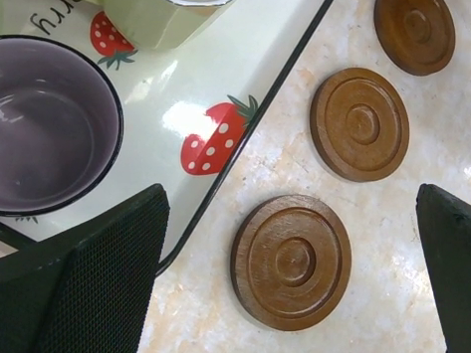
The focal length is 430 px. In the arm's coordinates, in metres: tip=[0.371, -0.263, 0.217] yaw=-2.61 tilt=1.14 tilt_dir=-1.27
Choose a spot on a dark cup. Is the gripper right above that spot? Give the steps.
Dark cup: at (16, 120)
Going straight down, the gripper lands at: (175, 217)
Gap right in the picture ≈ -0.108 m
Gap up in the picture ≈ 0.059 m
Picture right, in the arm's axes = (cos(yaw), sin(yaw)) = (cos(-2.61), sin(-2.61)) = (-0.862, -0.507)
Picture up, in the arm's axes = (-sin(yaw), cos(yaw)) = (0.507, -0.862)
Move = gap right × picture right + gap up × picture up = -0.108 × (-0.862, -0.507) + 0.059 × (0.507, -0.862) = (0.123, 0.004) m
Target = tip + move = (0.371, -0.263) + (0.123, 0.004) = (0.494, -0.259) m
Length of the move = √(0.123² + 0.004²) = 0.123 m
Lined up (within 0.02 m)? 0.123 ≥ 0.02, so no
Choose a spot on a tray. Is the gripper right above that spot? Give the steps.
Tray: at (198, 89)
Going straight down, the gripper lands at: (175, 217)
Gap right in the picture ≈ 0.011 m
Gap up in the picture ≈ 0.100 m
Picture right, in the arm's axes = (cos(yaw), sin(yaw)) = (cos(-2.61), sin(-2.61)) = (-0.862, -0.507)
Picture up, in the arm's axes = (-sin(yaw), cos(yaw)) = (0.507, -0.862)
Move = gap right × picture right + gap up × picture up = 0.011 × (-0.862, -0.507) + 0.100 × (0.507, -0.862) = (0.041, -0.092) m
Target = tip + move = (0.371, -0.263) + (0.041, -0.092) = (0.412, -0.355) m
Length of the move = √(0.041² + (-0.092)²) = 0.101 m
Lined up (within 0.02 m)? 0.101 ≥ 0.02, so no
